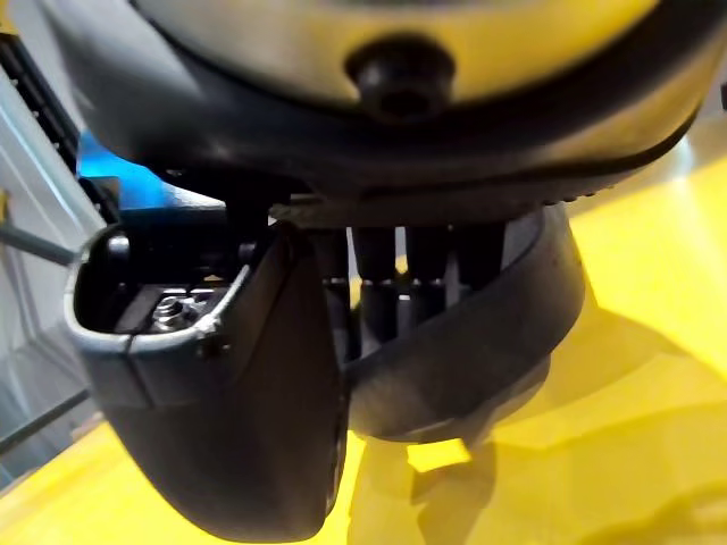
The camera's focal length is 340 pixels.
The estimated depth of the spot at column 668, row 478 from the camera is 8.2cm.
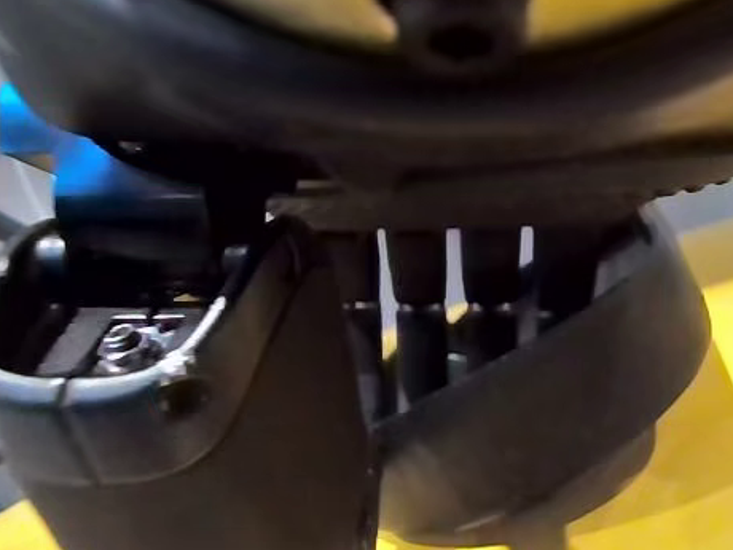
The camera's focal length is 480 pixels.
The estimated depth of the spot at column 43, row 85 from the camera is 5.7cm.
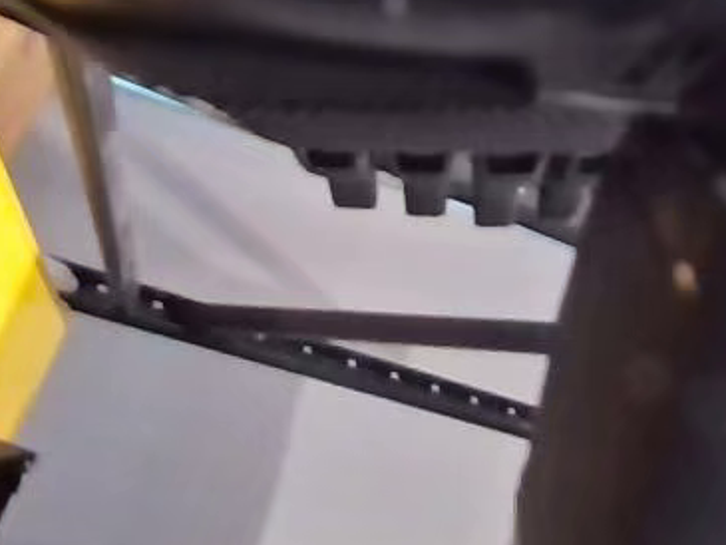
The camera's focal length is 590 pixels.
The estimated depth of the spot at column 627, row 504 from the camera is 5.2cm.
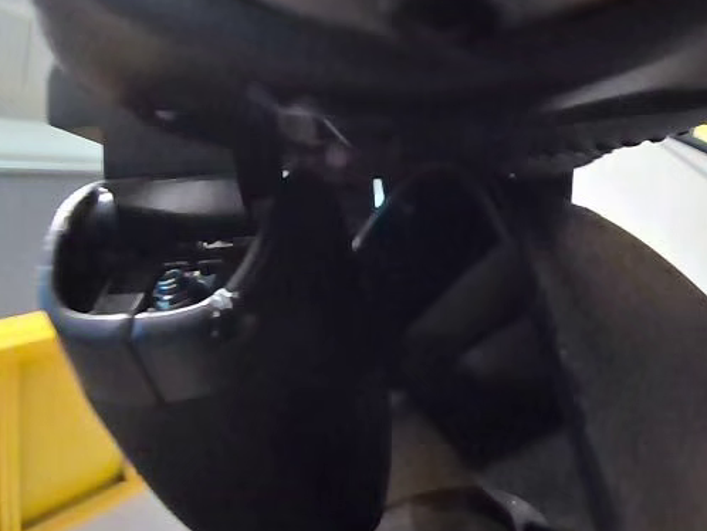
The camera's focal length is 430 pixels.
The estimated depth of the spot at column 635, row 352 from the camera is 6.2cm.
